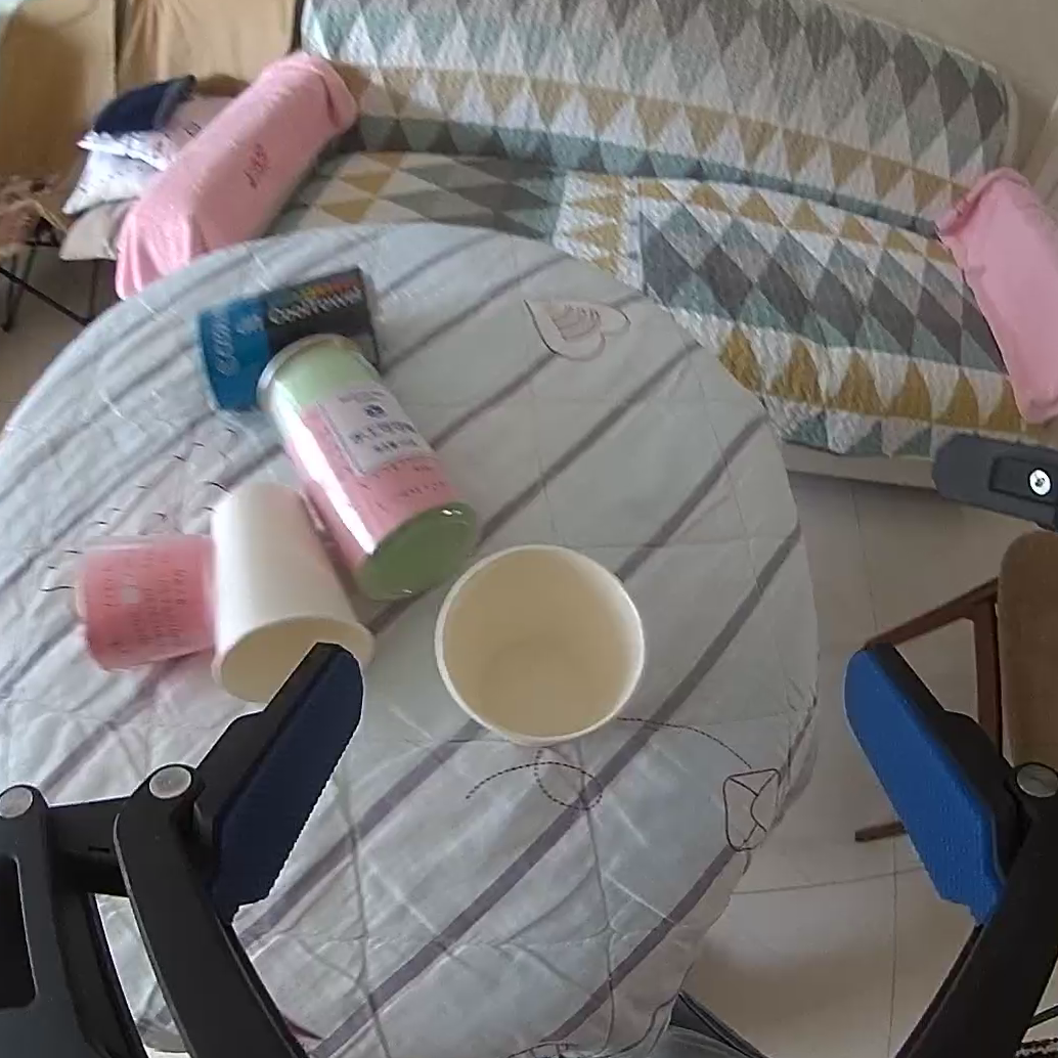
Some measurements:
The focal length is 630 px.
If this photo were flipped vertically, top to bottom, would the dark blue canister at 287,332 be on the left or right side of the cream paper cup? Left.
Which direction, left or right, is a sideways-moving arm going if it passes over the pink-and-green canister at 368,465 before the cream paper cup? Right.
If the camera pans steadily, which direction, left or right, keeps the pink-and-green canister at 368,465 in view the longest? Left.
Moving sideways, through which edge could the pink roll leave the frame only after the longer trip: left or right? Right.
